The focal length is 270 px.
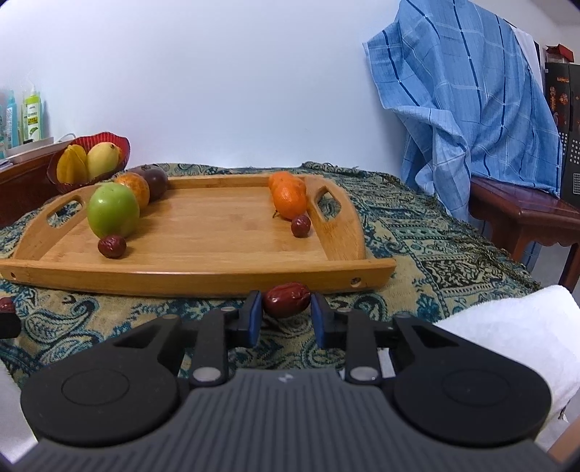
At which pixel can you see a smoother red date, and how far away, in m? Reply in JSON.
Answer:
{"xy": [286, 299], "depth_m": 0.143}

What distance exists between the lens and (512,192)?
1.594 feet

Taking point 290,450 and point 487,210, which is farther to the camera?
point 487,210

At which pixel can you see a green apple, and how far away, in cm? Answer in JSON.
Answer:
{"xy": [113, 214], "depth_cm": 21.9}

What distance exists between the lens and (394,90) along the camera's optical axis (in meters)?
0.63

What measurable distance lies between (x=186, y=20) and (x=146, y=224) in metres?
0.66

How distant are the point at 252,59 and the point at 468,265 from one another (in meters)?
0.70

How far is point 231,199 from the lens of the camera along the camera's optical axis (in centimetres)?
35.3

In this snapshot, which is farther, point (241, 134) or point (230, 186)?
point (241, 134)

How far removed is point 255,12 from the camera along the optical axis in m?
0.56

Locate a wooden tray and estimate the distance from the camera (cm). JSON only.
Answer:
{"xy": [203, 275], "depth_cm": 17.6}

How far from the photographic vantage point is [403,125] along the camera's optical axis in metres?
0.73

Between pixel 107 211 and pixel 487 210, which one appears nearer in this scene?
pixel 107 211

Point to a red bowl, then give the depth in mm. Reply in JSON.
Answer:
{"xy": [86, 163], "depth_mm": 440}

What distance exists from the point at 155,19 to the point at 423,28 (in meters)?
0.76

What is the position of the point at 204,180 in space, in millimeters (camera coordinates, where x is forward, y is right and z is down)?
(394, -128, -78)

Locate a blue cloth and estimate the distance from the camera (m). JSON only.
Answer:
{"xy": [471, 108], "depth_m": 0.561}

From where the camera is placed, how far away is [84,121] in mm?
624

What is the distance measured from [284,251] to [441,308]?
144mm

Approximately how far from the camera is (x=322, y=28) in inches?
23.49

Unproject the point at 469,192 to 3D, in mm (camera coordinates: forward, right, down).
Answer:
(525, 424, -91)

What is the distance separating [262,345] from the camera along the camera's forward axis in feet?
0.53
